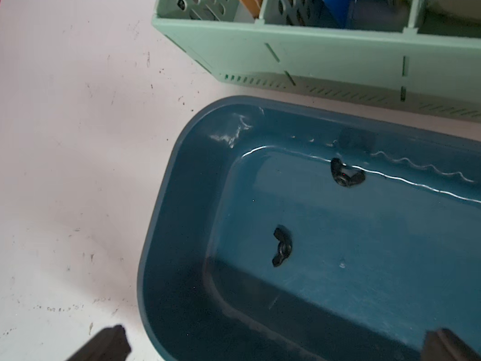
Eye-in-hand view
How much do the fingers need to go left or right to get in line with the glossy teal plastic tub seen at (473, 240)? 123 mm right
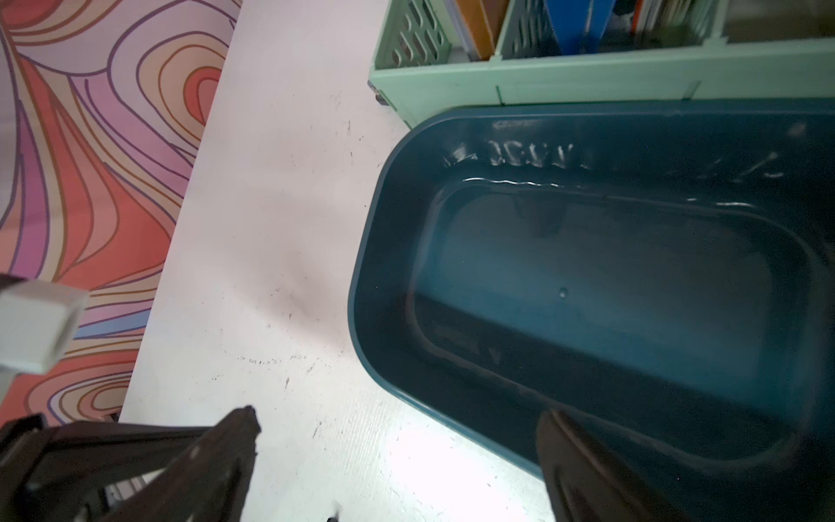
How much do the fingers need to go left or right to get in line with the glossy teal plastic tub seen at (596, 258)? 123 mm right
